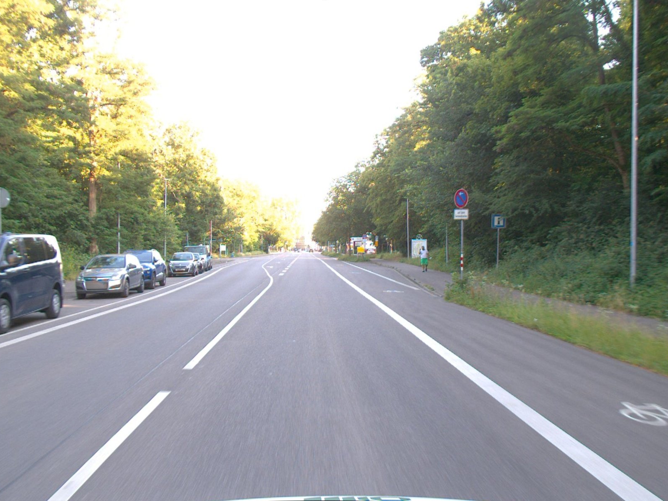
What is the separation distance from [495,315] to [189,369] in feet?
33.1

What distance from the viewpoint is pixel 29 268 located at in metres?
14.6

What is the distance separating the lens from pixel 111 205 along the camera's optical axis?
45.4 meters

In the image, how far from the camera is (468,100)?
117 ft

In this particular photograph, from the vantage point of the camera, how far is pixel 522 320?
1481cm

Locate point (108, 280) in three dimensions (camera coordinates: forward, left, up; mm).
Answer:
(22755, 7665, -973)

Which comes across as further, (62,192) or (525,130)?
(62,192)

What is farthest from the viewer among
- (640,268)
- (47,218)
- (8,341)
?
(47,218)

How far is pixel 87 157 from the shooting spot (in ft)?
152

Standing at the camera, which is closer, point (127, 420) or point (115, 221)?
point (127, 420)

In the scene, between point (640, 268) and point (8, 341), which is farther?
point (640, 268)

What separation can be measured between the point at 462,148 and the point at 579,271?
1328 centimetres

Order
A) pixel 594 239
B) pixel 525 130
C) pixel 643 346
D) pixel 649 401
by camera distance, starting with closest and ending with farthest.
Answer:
pixel 649 401 → pixel 643 346 → pixel 594 239 → pixel 525 130

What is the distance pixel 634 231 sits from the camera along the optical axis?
23.1m

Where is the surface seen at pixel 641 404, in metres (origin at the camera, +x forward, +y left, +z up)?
(7.24, -3.27, -1.56)

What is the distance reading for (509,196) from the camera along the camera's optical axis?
29811mm

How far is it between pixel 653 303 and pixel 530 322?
451 centimetres

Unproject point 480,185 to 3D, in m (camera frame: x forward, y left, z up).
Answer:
(35.42, -7.69, 3.23)

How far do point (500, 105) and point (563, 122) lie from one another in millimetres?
8634

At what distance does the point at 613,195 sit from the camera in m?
26.2

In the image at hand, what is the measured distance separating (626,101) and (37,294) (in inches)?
730

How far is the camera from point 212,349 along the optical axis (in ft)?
34.7

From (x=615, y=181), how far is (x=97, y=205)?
32.1 meters
